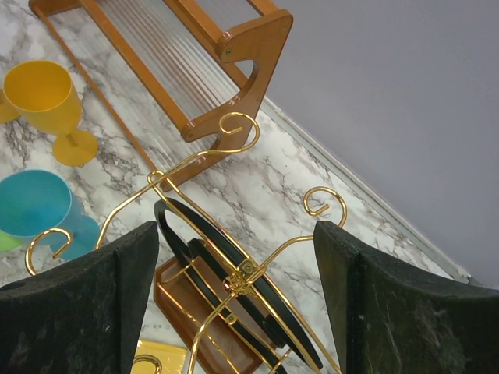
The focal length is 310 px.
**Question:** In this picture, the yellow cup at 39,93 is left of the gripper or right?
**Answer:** The yellow cup at 39,93? left.

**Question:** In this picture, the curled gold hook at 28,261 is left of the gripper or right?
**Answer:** The curled gold hook at 28,261? left.

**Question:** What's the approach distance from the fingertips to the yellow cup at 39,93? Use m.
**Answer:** Close to 0.311 m.

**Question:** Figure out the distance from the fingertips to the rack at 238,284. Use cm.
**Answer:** The gap is 11.0 cm.

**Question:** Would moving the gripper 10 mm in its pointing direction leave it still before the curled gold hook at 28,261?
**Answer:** yes

